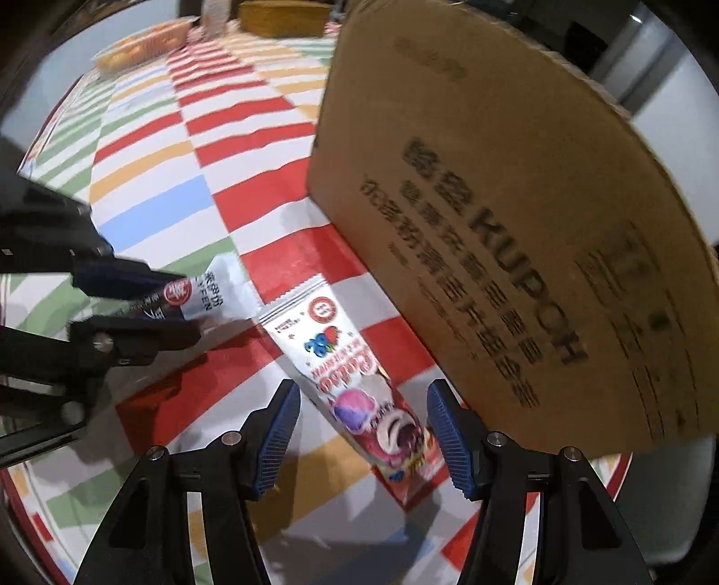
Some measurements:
Query: Need to know the nearer one: the spot at pixel (510, 305) or the pink strawberry snack packet at (354, 378).
Result: the spot at pixel (510, 305)
Query: Compute the depth of the spot at pixel (368, 479) in camera coordinates.
Result: 12.6 cm
Query: Camera-wise, the spot at pixel (321, 522) or the spot at pixel (197, 467), which is closer?
Result: the spot at pixel (197, 467)
Query: i need the depth for the spot at pixel (517, 285)
Result: 8.7 cm
Query: So which is further, the spot at pixel (456, 302) or the spot at pixel (455, 110)?
Result: the spot at pixel (456, 302)
